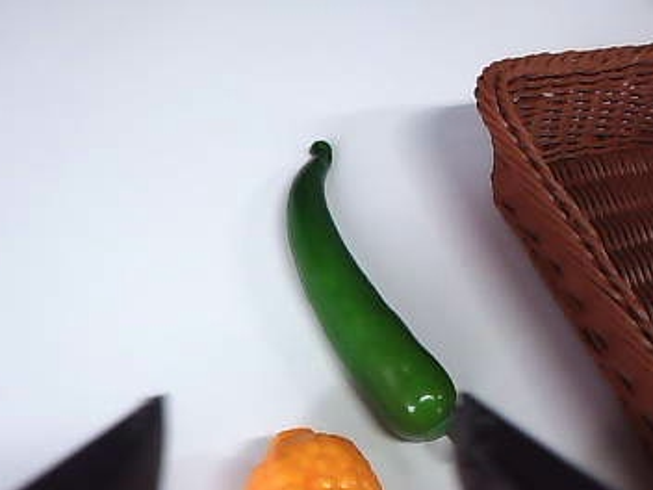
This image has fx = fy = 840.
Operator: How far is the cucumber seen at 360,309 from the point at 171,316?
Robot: 3.2 inches.
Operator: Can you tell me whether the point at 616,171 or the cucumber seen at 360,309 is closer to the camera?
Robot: The cucumber seen at 360,309.
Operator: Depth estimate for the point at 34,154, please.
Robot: 15.1 inches.
